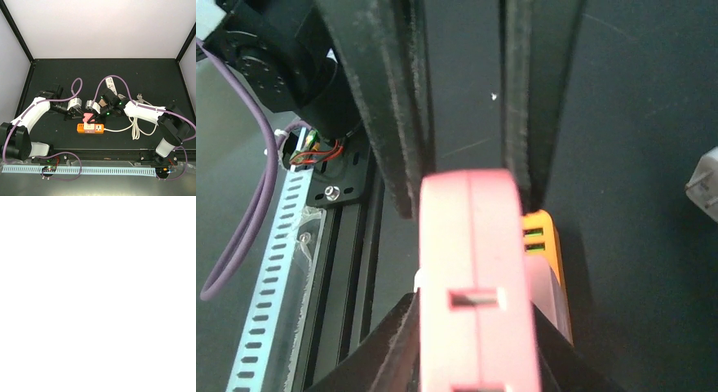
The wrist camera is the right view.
Along the hand's own axes, what displacement gets it to the plug at (x=477, y=278) (millimeters)? Reply in plain English.
Estimate: 2 mm right, 38 mm up and 31 mm back.

how much to nudge the hand left or right for the orange strip at (x=546, y=245)
(Unit: millimeters) Reply in plain English.
Something like 50 mm right.

The orange strip at (x=546, y=245) — how far ahead of the fingertips along the approach axis (millimeters)? Reply in plain English.
It's 84 mm.

